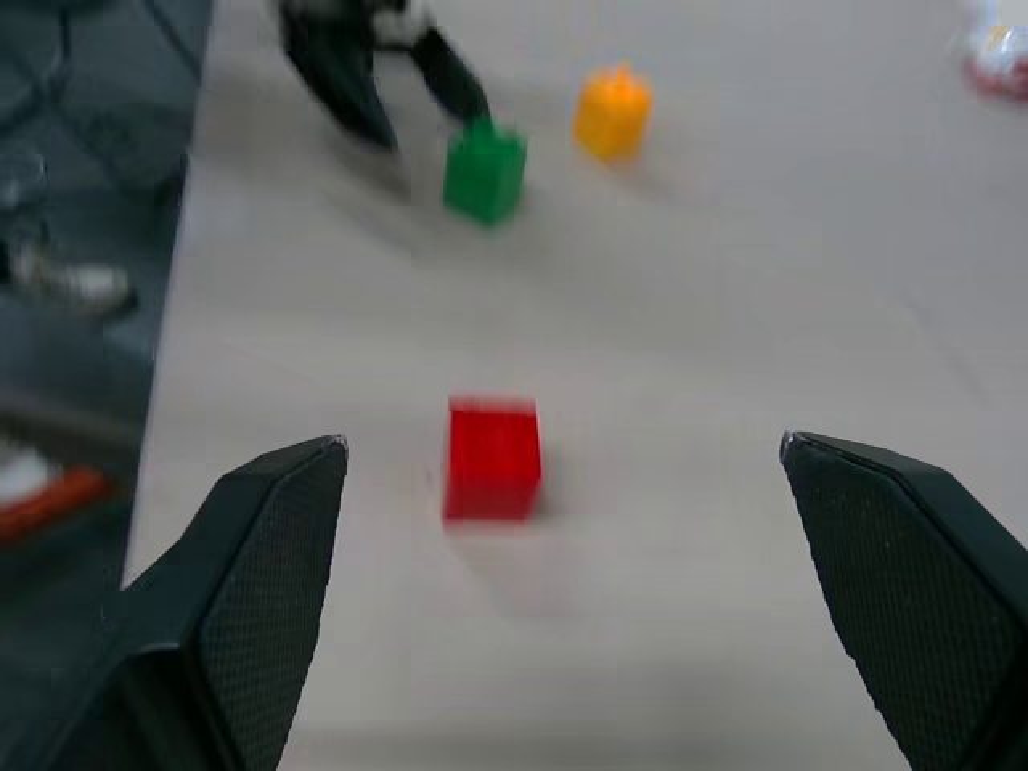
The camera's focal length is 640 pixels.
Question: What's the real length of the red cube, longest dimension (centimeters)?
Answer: 4.3

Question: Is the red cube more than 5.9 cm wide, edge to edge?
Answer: no

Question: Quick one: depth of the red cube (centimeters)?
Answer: 20.3

